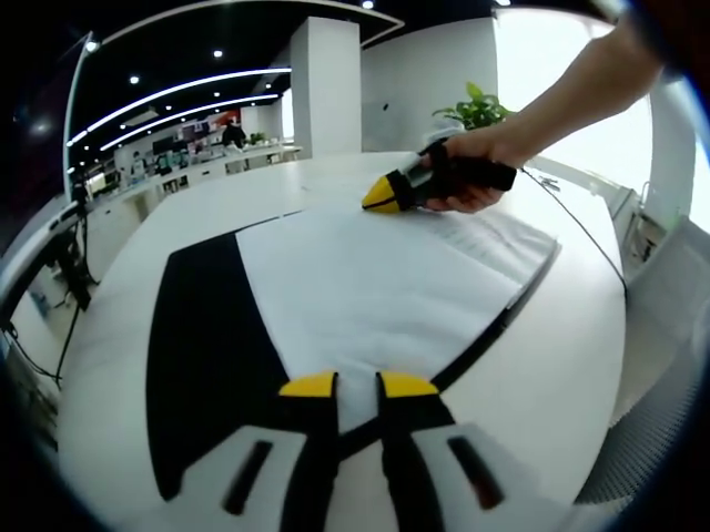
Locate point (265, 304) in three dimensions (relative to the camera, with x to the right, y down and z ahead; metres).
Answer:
(-0.074, 0.031, 0.176)

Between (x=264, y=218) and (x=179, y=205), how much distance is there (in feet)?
1.382

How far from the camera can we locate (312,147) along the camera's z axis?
8.316 feet

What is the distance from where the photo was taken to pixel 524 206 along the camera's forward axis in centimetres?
40.5

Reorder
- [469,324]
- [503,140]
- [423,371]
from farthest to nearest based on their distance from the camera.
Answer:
[503,140] → [469,324] → [423,371]

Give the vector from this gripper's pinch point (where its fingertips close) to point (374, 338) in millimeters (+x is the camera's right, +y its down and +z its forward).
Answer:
(7, -12, 28)

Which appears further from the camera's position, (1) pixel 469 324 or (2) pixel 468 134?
(2) pixel 468 134

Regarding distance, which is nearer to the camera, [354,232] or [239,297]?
[239,297]

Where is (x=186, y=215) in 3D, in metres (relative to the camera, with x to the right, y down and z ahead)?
(-0.382, -0.112, 0.412)

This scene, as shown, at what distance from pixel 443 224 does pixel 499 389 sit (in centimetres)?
21.3

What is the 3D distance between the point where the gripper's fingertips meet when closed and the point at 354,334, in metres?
0.036

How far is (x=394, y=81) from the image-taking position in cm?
266.1

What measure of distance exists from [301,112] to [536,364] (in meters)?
3.179

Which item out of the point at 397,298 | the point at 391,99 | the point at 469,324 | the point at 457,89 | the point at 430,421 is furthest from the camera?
the point at 391,99

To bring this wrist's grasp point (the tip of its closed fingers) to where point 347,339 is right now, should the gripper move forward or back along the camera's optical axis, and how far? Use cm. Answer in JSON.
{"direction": "forward", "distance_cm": 2.9}

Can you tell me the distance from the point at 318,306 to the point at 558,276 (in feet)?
0.855

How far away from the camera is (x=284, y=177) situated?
0.631 metres

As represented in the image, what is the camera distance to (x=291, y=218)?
12.68 inches

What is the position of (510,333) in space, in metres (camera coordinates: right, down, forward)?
(0.114, 0.050, 0.141)

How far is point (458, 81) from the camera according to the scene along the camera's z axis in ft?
6.368

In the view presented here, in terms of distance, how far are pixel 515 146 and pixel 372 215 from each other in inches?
8.19

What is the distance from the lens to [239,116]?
511.8 centimetres

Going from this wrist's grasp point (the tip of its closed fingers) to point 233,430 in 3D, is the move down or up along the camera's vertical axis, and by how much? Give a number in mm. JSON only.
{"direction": "down", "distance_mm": 31}

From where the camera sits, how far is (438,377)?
0.389 ft

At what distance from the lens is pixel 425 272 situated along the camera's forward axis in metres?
0.198

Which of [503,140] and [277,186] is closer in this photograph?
[503,140]

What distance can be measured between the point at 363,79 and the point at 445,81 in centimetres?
170.8
